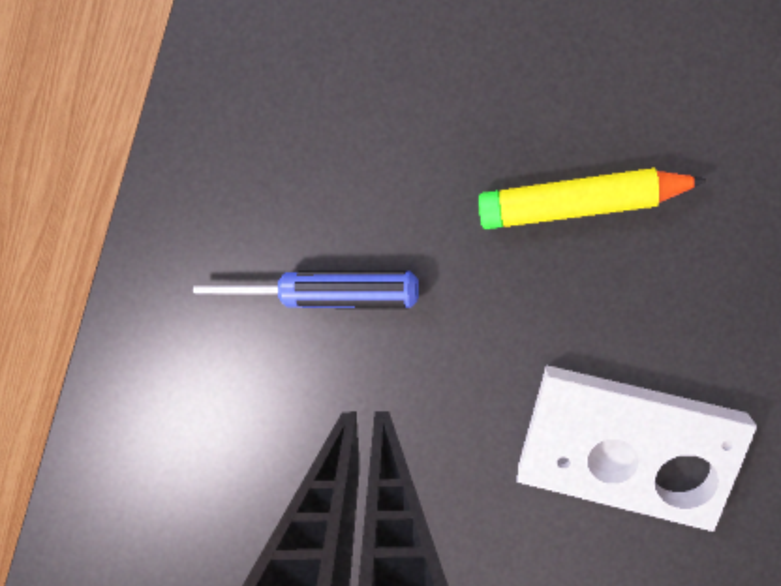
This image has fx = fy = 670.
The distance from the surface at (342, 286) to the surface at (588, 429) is 14cm.
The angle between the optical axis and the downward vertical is 18°.
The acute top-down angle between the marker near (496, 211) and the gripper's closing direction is 8°.
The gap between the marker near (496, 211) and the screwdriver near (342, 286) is 4cm.
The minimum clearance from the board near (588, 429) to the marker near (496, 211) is 7cm.
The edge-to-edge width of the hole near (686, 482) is 3cm.
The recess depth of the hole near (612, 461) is 1cm.
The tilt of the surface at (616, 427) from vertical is 90°.
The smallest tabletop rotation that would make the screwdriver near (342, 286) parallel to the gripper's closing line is 1°.
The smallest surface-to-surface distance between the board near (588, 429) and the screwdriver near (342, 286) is 7cm.
